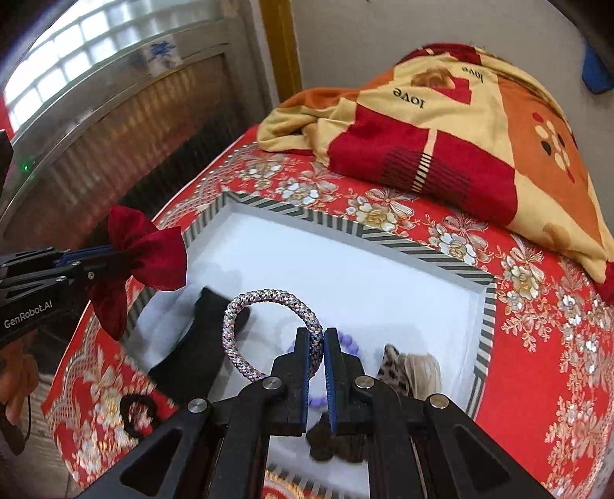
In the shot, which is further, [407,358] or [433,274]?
[433,274]

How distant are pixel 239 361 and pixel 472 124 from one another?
0.41 m

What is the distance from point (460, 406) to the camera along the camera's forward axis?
137 mm

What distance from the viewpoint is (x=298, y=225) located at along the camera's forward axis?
0.28m

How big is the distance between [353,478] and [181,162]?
608mm

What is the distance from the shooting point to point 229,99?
50.2cm

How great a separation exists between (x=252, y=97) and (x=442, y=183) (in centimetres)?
55.5

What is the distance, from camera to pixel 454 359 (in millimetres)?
171

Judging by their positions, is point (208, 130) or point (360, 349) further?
point (208, 130)

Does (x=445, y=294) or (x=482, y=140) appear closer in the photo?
(x=445, y=294)

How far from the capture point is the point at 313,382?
0.587 feet

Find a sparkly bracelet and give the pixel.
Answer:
(269,298)

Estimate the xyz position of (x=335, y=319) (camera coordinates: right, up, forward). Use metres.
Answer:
(0.026, -0.063, 0.211)

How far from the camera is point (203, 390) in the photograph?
0.507 feet

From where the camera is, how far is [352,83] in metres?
0.57

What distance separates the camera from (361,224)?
0.754ft

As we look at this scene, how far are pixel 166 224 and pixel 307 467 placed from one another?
36.4 centimetres

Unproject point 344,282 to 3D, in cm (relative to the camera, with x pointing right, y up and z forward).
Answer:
(3.7, -3.3, 23.2)
